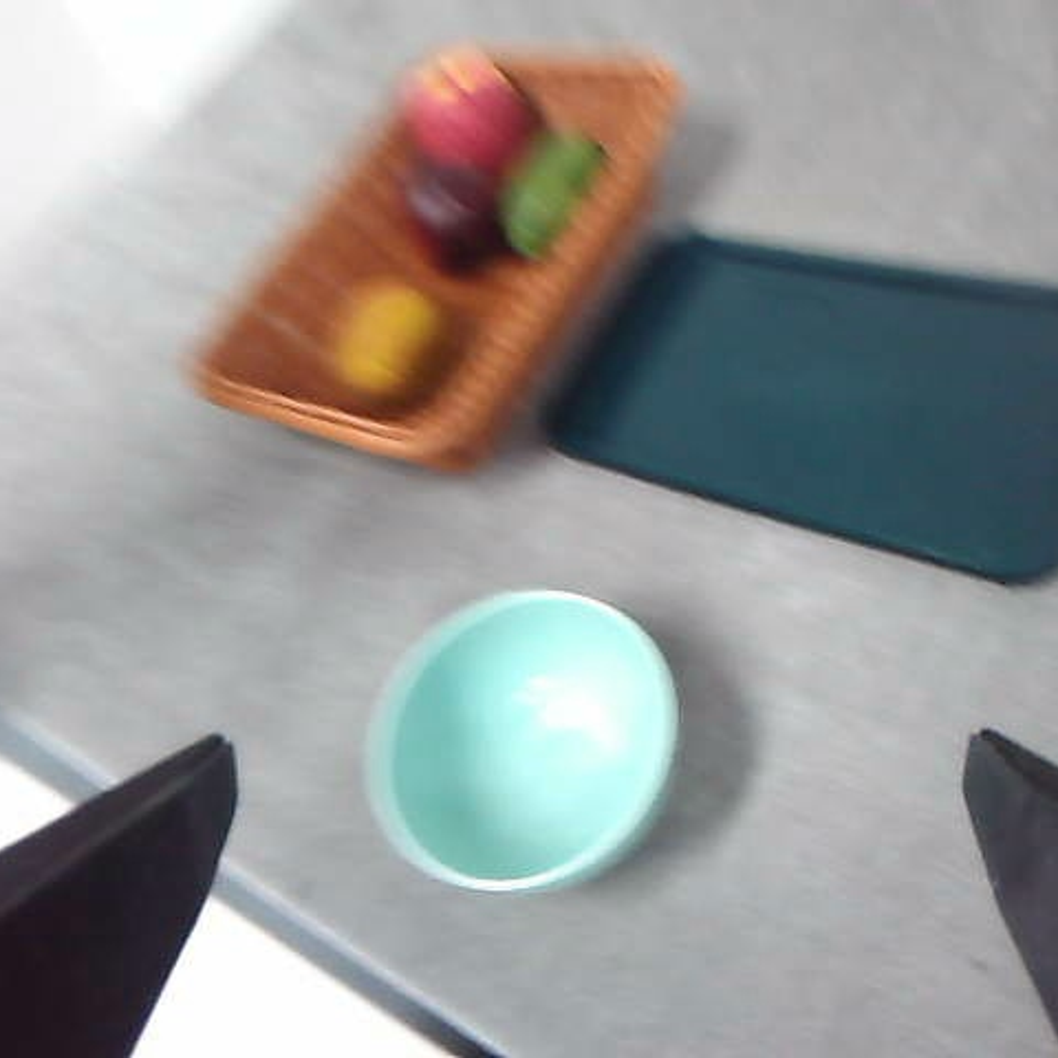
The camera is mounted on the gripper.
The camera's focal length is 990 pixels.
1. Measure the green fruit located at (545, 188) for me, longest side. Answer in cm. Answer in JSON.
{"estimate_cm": 7.3}
